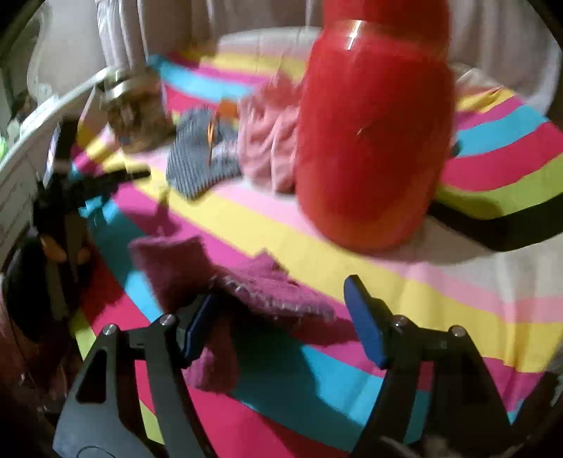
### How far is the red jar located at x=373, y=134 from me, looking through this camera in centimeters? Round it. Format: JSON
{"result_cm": 11}

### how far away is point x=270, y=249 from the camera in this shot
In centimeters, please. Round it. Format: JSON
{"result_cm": 20}

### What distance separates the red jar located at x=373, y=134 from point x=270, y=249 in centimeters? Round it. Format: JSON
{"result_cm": 13}

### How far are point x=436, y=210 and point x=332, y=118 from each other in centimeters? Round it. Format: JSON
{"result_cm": 18}

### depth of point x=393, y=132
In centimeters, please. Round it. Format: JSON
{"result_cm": 11}

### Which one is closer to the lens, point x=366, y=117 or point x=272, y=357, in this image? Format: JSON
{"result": "point x=366, y=117"}

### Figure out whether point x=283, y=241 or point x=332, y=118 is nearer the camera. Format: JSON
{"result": "point x=332, y=118"}

